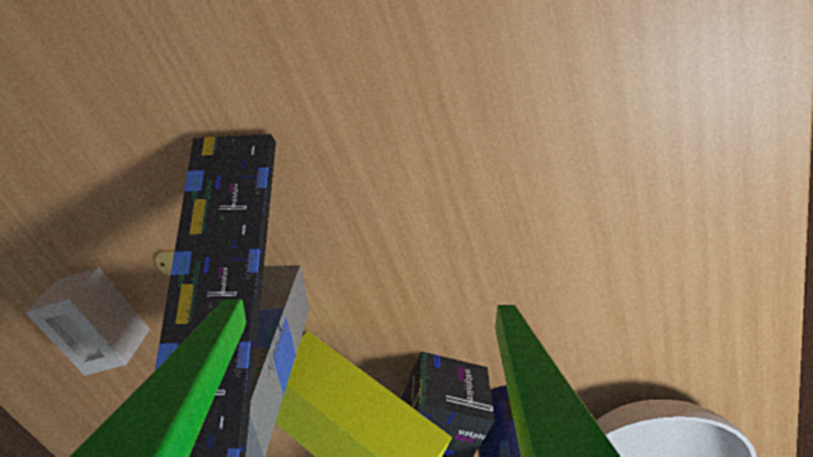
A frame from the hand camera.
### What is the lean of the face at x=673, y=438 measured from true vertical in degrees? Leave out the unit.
89

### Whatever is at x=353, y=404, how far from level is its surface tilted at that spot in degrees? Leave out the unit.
90

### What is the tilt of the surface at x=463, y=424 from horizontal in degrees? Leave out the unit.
0

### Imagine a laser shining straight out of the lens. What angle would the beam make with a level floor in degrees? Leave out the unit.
58

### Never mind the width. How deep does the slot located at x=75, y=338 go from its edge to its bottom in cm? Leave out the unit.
0.6

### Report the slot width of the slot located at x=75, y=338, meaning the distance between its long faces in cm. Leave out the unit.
1.9

